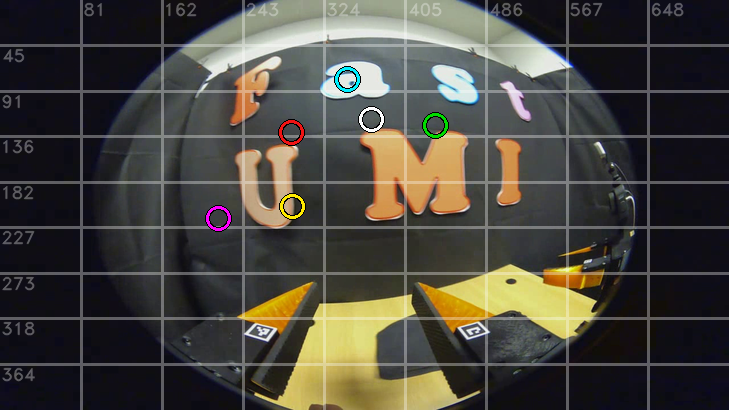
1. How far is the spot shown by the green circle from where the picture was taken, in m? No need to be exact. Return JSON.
{"answer_m": 0.55}
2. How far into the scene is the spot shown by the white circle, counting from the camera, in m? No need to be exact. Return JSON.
{"answer_m": 0.56}
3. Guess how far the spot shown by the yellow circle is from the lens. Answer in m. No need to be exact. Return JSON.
{"answer_m": 0.63}
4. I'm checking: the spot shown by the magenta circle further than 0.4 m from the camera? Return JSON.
{"answer": true}
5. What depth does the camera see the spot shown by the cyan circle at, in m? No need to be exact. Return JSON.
{"answer_m": 0.55}
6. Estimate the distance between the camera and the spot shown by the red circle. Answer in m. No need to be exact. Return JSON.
{"answer_m": 0.59}
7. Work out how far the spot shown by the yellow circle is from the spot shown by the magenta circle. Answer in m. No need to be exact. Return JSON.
{"answer_m": 0.38}
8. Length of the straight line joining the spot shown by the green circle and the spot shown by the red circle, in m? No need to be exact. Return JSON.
{"answer_m": 0.53}
